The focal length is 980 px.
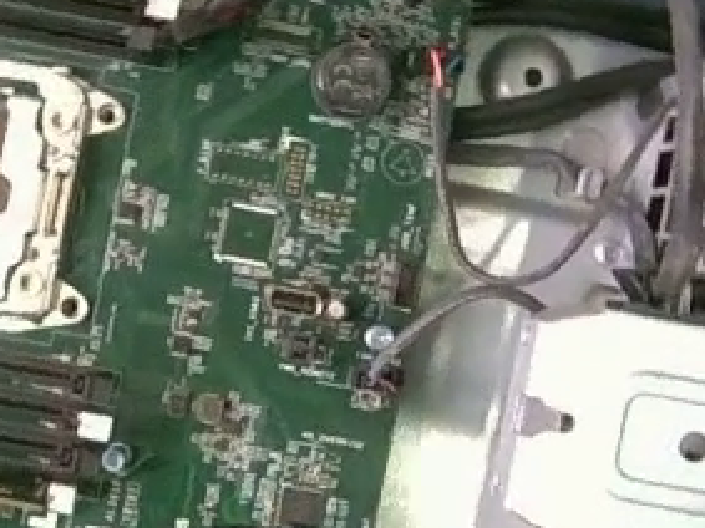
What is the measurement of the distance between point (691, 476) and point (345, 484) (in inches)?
4.11

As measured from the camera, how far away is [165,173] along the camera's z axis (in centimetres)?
27.8

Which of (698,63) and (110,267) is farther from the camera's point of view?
(110,267)

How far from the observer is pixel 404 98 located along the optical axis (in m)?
0.288

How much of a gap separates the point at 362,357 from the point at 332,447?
1.07 inches

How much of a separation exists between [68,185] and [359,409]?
0.105 m

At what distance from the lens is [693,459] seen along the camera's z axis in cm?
21.1

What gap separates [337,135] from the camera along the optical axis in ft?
0.935

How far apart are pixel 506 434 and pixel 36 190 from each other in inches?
6.07

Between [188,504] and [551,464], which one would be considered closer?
[551,464]

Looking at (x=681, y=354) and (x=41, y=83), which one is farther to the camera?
(x=41, y=83)

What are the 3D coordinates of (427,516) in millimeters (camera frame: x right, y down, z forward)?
(21, 74, 294)

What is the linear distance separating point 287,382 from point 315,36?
10.0 cm

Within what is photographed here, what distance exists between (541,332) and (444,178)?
8.4cm

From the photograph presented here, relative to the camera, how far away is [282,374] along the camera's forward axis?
282 millimetres

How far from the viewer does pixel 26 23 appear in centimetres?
27.0

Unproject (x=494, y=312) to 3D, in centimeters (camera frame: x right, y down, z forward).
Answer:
(4.1, 1.4, 29.7)

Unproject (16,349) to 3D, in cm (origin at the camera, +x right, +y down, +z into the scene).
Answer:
(-9.6, 2.5, 27.2)

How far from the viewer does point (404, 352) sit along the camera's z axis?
0.292m

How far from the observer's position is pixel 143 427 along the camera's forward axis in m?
0.277

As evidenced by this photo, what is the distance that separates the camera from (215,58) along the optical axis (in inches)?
11.02
